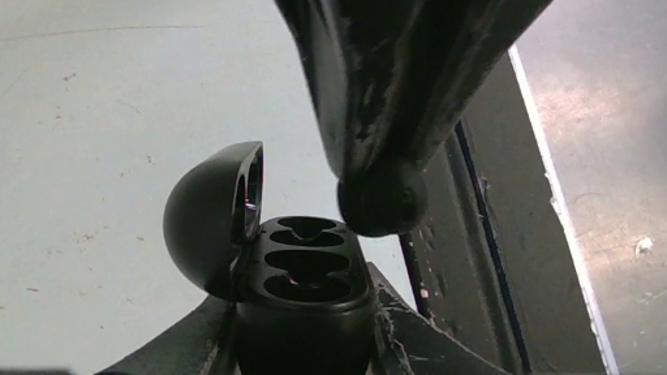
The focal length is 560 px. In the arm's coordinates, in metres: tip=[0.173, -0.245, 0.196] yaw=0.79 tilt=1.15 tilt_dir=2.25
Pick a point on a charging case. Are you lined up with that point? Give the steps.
Charging case: at (304, 281)
Spot straight below the gripper: (309, 276)
Error right in the picture: about -0.011 m
Error up in the picture: about -0.007 m
Picture right, in the arm's axes = (cos(yaw), sin(yaw)) = (cos(0.79), sin(0.79)) = (0.704, 0.710)
Picture up, in the arm's axes = (-sin(yaw), cos(yaw)) = (-0.710, 0.704)
Move = error right * picture right + error up * picture up = -0.011 * (0.704, 0.710) + (-0.007) * (-0.710, 0.704) = (-0.003, -0.013) m
Target = tip + move = (0.173, -0.245) + (-0.003, -0.013) = (0.170, -0.258) m
Distance to move = sqrt((-0.003)^2 + (-0.013)^2) = 0.013 m
Lined up (within 0.02 m)? 0.013 < 0.02, so yes
